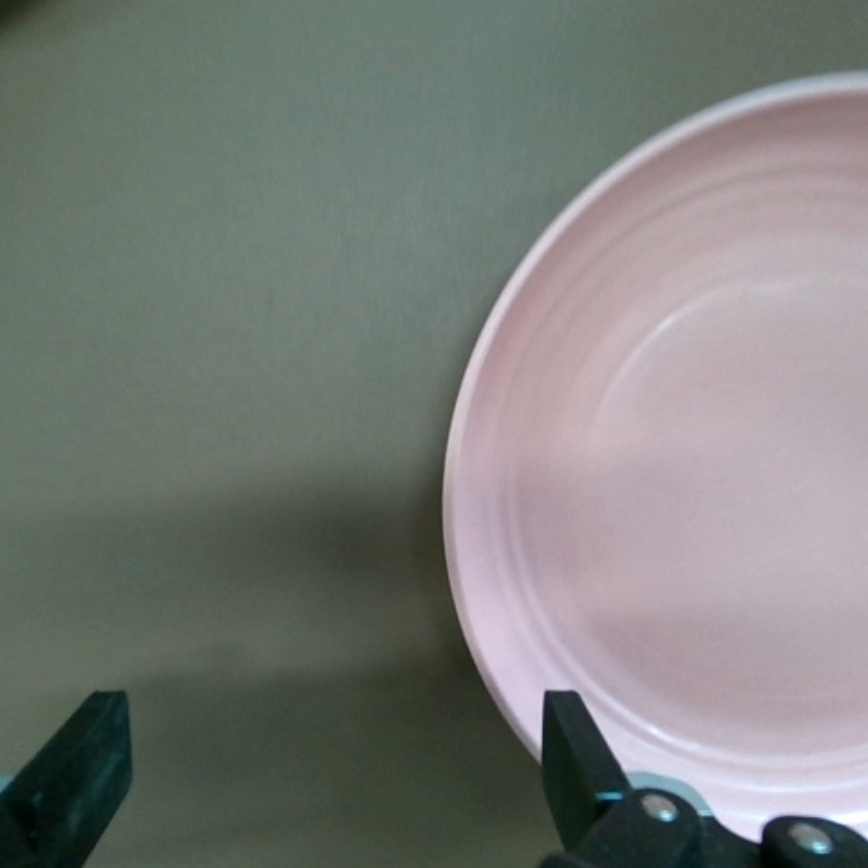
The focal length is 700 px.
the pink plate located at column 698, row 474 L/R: Right
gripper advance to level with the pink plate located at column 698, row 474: 3 cm
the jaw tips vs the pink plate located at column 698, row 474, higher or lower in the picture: Lower
